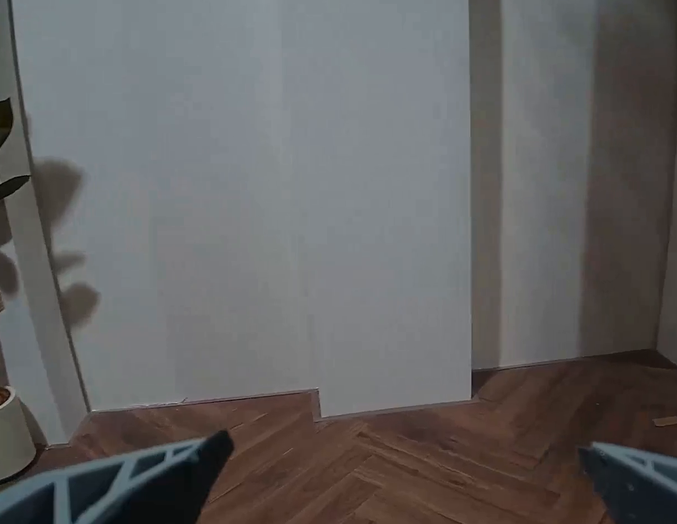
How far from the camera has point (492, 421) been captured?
5.091ft

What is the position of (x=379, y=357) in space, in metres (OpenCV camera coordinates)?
(0.117, 0.291, 1.649)

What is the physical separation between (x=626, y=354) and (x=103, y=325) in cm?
184.2

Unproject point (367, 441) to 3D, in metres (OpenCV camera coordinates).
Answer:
(0.075, 0.513, 1.522)

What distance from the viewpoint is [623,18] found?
5.291ft

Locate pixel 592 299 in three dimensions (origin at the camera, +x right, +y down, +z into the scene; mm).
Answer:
(906, 130, 1844)

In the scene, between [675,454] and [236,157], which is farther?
[236,157]

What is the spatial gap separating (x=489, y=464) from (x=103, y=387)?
1.29m

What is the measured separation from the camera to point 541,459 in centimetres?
134.1

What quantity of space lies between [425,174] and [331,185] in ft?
0.87

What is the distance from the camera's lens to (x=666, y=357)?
5.940 ft

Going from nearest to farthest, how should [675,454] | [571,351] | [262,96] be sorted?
[675,454] < [262,96] < [571,351]

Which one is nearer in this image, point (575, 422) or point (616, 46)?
point (575, 422)

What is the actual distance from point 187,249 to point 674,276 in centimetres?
165.4

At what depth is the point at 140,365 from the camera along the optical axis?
5.982 feet

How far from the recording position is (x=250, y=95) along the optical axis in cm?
162.4

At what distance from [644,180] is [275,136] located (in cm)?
124.5

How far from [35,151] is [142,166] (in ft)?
1.07

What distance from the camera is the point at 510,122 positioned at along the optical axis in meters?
1.68

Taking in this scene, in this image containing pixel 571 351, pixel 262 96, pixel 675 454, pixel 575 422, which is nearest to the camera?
pixel 675 454

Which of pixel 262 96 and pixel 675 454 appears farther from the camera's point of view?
pixel 262 96

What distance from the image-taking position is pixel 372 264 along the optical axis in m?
1.58

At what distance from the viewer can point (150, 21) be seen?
156.4cm
